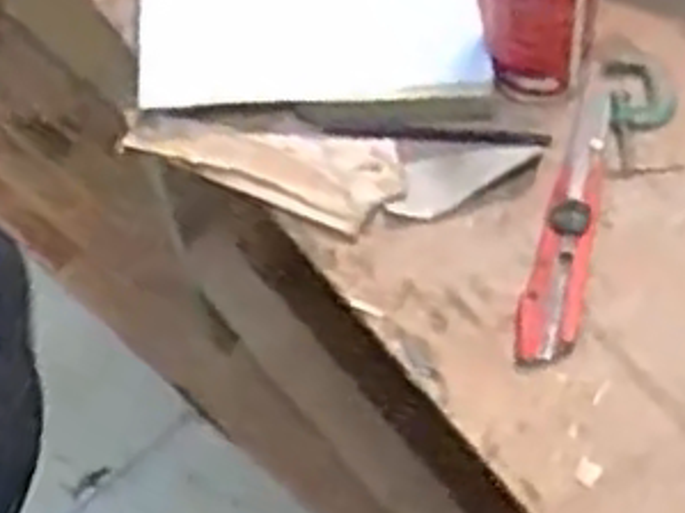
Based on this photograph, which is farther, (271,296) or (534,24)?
(271,296)

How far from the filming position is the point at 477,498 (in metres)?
1.173

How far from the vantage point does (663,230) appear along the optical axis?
30.75 inches

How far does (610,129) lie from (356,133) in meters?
0.154

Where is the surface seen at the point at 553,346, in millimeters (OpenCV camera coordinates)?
(115, 49, 721)

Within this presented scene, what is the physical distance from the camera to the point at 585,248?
29.51 inches

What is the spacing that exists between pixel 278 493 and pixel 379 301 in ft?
2.481

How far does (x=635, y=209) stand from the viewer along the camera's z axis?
786mm

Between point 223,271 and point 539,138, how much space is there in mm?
609

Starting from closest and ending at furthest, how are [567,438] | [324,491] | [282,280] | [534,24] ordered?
[567,438] < [534,24] < [282,280] < [324,491]

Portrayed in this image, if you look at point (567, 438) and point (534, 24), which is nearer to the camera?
point (567, 438)

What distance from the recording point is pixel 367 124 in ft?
2.666

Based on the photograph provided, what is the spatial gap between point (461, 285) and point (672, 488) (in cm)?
16.5

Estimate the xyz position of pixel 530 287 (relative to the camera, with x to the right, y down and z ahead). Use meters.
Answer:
(0.106, 0.017, 0.747)

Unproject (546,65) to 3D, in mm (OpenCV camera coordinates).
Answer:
(124, -116, 808)

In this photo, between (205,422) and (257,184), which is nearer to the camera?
(257,184)

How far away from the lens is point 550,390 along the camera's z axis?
713 mm

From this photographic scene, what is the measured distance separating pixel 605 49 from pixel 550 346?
0.228 m

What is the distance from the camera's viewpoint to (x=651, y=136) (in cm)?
79.9

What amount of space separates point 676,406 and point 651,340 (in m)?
0.042

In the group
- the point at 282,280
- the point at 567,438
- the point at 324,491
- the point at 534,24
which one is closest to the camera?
the point at 567,438

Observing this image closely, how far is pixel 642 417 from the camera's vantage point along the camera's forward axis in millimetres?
703

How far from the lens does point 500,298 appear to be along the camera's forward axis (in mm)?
750
